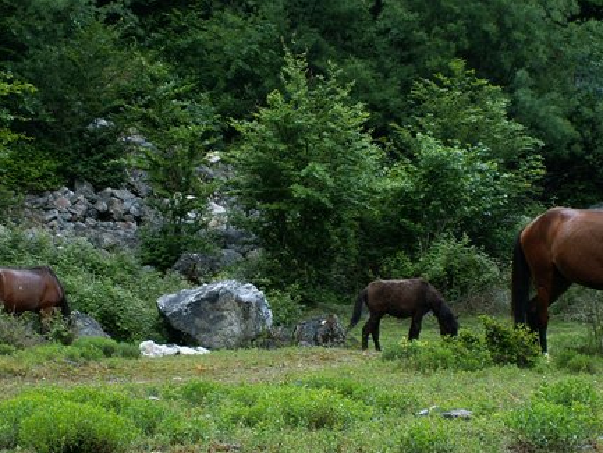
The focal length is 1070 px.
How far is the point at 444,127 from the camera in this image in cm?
3108

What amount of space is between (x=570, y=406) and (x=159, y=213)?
1875 centimetres

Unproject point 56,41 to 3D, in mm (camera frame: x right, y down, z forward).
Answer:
(-7772, -5890, 34316)

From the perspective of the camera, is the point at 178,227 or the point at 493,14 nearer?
the point at 178,227

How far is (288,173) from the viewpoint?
80.0 feet

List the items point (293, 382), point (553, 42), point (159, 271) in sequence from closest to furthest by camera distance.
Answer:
1. point (293, 382)
2. point (159, 271)
3. point (553, 42)

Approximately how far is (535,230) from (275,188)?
32.3 ft

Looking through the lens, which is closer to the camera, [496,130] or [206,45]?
[496,130]

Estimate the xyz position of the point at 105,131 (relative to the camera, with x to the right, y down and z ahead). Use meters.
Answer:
(-6.02, -2.92, 33.16)

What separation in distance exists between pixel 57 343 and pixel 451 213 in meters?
12.6

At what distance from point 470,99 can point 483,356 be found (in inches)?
800

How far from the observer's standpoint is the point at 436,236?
85.1 feet

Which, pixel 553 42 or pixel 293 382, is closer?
pixel 293 382

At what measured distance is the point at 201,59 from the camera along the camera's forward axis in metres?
39.4

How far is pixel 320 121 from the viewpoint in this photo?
25105mm

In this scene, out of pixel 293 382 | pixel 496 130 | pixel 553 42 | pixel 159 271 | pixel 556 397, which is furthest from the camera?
pixel 553 42

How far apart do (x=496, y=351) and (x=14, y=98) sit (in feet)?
73.5

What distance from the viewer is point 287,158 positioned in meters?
24.7

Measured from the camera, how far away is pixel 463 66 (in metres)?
33.4

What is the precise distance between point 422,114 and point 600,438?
1006 inches

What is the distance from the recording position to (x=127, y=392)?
37.9 feet

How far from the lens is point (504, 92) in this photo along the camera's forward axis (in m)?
35.7

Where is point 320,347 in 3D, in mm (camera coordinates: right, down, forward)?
(333, 2049, 18082)
